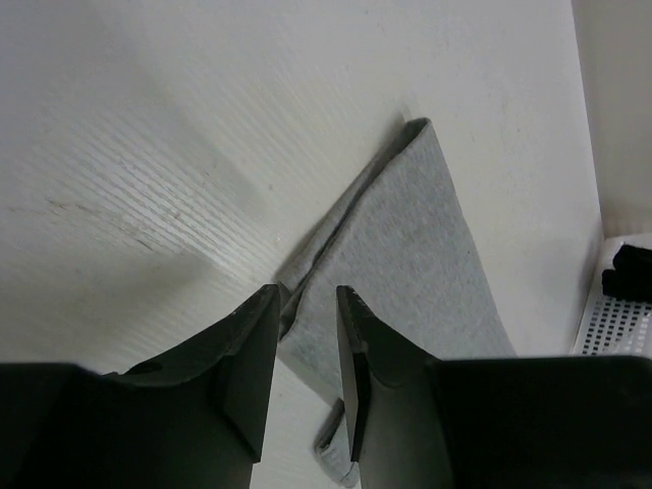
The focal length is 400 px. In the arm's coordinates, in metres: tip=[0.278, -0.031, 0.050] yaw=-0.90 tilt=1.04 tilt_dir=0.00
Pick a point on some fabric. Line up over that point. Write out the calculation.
Fabric: pixel (394, 239)
Going straight down, the gripper lands at: (245, 279)
Offset right in the image ≈ 0.113 m
Offset up in the image ≈ 0.007 m
Image right, in the arm's axes = (cos(yaw), sin(yaw)) = (cos(-0.90), sin(-0.90)) = (0.622, -0.783)
Image up, in the arm's axes = (-sin(yaw), cos(yaw)) = (0.783, 0.622)
Move = offset right * image right + offset up * image up = 0.113 * (0.622, -0.783) + 0.007 * (0.783, 0.622) = (0.076, -0.084) m
Goal = tip + move = (0.278, -0.031) + (0.076, -0.084) = (0.354, -0.115) m
Length of the move = sqrt(0.076^2 + (-0.084)^2) = 0.113 m
Lined up before moving (within 0.02 m)? 0.113 >= 0.02, so no
